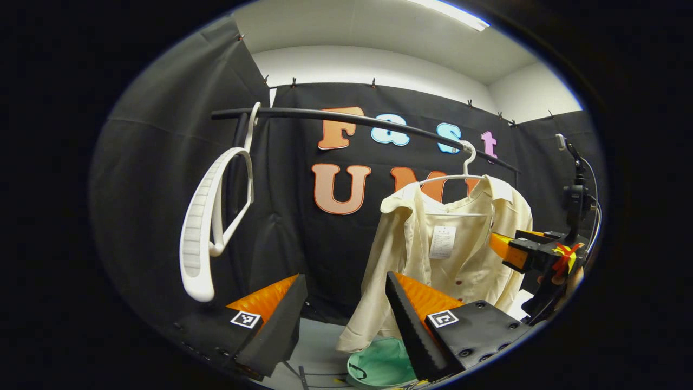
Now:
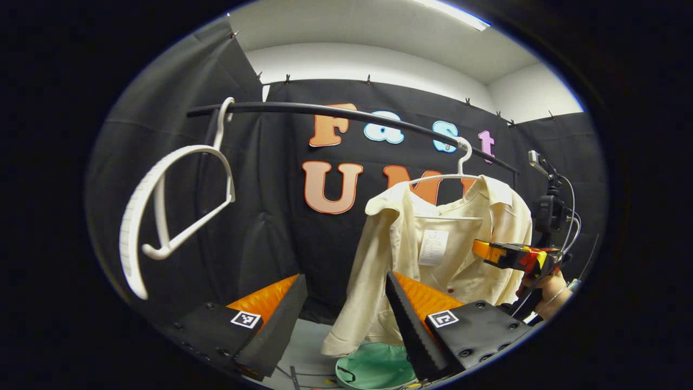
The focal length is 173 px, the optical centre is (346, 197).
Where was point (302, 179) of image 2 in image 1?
[312, 181]
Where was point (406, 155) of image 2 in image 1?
[412, 157]
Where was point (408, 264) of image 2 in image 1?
[420, 258]
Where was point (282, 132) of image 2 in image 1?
[291, 135]
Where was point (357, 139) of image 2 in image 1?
[364, 142]
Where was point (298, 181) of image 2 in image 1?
[307, 183]
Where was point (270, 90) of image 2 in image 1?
[277, 93]
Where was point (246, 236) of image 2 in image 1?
[257, 237]
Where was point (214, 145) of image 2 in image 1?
[245, 148]
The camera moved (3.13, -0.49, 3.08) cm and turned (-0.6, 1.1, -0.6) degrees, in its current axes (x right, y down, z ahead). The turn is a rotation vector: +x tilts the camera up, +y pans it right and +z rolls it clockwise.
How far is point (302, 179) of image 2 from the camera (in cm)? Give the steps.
Match in image 1: (312, 181)
Lens distortion: small
With the camera's turn undone = (312, 181) rotated by (0.6, -1.1, 0.6) degrees = (309, 179)
Disparity in x = 309 - 302 = 7 px, too small to triangulate
Depth by eye ≈ 101.8 cm
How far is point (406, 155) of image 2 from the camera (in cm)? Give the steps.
Match in image 1: (412, 157)
Lens distortion: too large to triangulate
Depth by eye ≈ 96.8 cm
